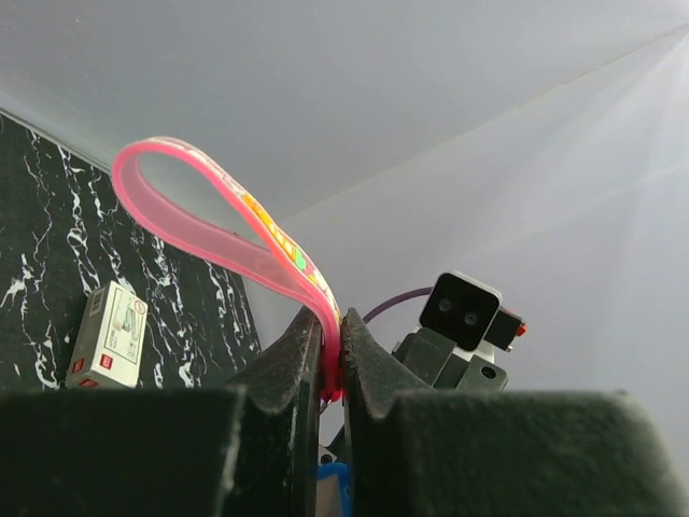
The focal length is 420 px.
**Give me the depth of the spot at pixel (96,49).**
18.3 inches.

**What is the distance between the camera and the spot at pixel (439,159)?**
33.1 inches.

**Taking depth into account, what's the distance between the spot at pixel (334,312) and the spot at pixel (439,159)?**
30.7 inches.

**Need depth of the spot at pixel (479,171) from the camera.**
31.7 inches.

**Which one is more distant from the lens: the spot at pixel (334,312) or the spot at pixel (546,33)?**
The spot at pixel (546,33).

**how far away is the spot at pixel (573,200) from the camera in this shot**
28.7 inches.

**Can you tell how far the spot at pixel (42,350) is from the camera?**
14.8 inches.

